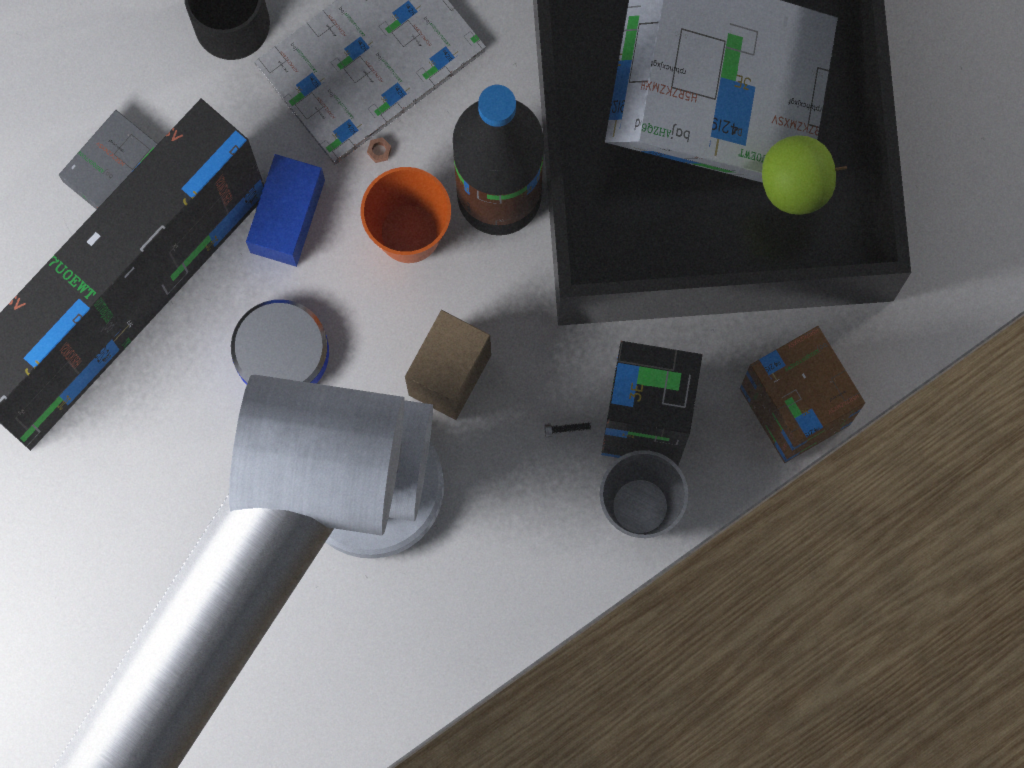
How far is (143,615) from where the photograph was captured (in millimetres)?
2539

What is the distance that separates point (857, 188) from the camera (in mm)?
2603

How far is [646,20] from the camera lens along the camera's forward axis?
248.1 cm

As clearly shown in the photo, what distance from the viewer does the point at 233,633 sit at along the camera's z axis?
199.4 cm

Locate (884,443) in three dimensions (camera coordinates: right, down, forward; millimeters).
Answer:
(441, 70, 3432)

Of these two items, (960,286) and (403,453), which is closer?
(403,453)

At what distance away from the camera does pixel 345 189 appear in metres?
2.606

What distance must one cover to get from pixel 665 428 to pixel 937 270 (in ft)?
1.184

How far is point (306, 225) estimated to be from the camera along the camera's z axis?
2576mm

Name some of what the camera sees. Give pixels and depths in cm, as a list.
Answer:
- nut [382, 156]: 260.1 cm
- box [801, 394]: 245.2 cm

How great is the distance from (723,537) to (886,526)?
0.632 feet

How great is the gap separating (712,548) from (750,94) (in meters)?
0.996

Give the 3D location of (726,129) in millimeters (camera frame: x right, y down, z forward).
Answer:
(185, -220, 2508)

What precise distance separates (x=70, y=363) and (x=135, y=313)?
0.087 meters

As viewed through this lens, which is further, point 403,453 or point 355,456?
point 403,453

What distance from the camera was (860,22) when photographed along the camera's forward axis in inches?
102.13

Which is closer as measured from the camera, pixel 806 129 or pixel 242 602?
pixel 242 602

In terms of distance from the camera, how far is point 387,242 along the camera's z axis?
2594 millimetres
